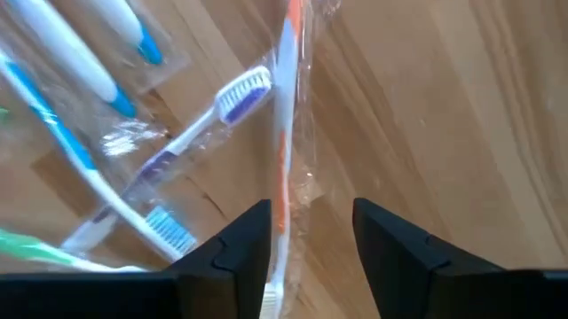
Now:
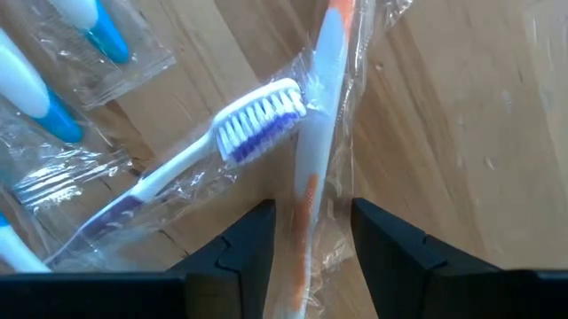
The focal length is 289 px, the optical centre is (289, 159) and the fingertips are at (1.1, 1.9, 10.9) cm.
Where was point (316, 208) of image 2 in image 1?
[287, 154]
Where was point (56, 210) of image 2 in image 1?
[123, 160]
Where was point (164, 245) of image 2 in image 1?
[189, 185]
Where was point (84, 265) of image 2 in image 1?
[142, 197]
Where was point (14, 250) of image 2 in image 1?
[101, 186]
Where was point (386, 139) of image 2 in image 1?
[337, 105]
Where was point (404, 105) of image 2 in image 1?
[348, 80]
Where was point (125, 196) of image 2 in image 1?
[163, 151]
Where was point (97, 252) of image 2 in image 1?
[148, 188]
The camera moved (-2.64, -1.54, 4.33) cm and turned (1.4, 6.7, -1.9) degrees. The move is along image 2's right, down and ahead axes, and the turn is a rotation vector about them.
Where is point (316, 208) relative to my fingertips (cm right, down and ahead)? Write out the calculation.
Same point in image 1: (287, 154)
Lens distortion: small
Corrected for the turn = (287, 154) rotated by (-1.4, -6.7, 1.9) degrees = (253, 160)
Shift in x = 253 − 316 = -63 px
Pixels from centre = 253 − 289 = -36 px
Depth = (focal length × move right − pixels from centre × move ahead) ÷ shift = (289 × (-2.64) − (-36) × 4.33) ÷ (-63) = (-762.96 − (-155.88)) ÷ (-63) = -607.08 ÷ (-63) = 9.6 cm
Right of the camera = (x − centre x) × depth ÷ focal length = (316 − 289) × 9.6 ÷ 289 = 0.9 cm
Down from the camera = (y − centre y) × depth ÷ focal length = (208 − 159) × 9.6 ÷ 289 = 1.6 cm
Offset = (right, down, depth) − fingertips = (0.9, 1.6, 9.6) − (1.1, 1.9, 10.9) = (-0.2, -0.3, -1.3) cm
Between the fingers? yes
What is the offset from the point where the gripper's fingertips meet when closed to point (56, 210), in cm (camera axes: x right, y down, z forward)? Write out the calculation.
Same point in image 1: (123, 160)
Lens distortion: small
Corrected for the turn = (123, 160) rotated by (-1.4, -6.7, 1.9) degrees = (74, 161)
Shift in y = 161 − 210 = -49 px
Pixels from centre = 161 − 159 = 2 px
Depth = (focal length × move down − pixels from centre × move ahead) ÷ shift = (289 × (-1.54) − 2 × 4.33) ÷ (-49) = (-445.06 − 8.66) ÷ (-49) = -453.72 ÷ (-49) = 9.3 cm
Right of the camera = (x − centre x) × depth ÷ focal length = (56 − 289) × 9.3 ÷ 289 = -7.5 cm
Down from the camera = (y − centre y) × depth ÷ focal length = (210 − 159) × 9.3 ÷ 289 = 1.6 cm
Offset = (right, down, depth) − fingertips = (-7.5, 1.6, 9.3) − (1.1, 1.9, 10.9) = (-8.6, -0.3, -1.6) cm
Between the fingers? no
